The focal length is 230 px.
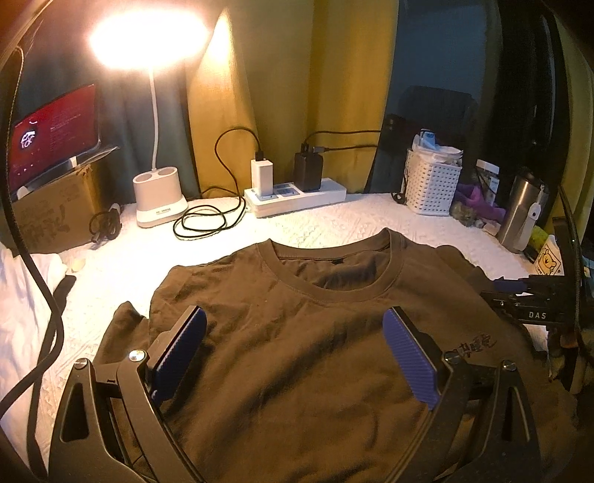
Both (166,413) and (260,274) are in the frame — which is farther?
(260,274)

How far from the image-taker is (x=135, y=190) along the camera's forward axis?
33.2 cm

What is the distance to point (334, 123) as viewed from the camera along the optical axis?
0.376 m

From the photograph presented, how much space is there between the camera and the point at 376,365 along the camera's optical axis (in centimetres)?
17.4

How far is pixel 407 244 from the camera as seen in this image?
0.300 meters

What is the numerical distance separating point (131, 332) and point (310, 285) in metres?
0.200

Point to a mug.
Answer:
(550,256)

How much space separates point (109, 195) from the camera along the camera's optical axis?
34.5 centimetres

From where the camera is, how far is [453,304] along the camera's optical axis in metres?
0.215

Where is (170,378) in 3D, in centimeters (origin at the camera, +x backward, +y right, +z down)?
(-6.6, -4.7, 5.0)

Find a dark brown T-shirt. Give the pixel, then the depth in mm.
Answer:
(297, 334), 197 mm

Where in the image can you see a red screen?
(62,133)

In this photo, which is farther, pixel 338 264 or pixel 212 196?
pixel 212 196

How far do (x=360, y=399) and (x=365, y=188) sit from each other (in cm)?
42.2

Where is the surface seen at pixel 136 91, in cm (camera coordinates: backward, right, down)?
(-24.8, -27.0, -26.0)

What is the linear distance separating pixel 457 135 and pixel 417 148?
0.161 m

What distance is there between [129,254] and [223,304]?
189 millimetres

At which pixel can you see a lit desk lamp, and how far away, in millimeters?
(160,201), 363 millimeters

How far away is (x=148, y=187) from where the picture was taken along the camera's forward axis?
337 mm

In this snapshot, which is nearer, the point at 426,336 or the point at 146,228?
the point at 426,336

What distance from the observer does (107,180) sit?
1.074ft
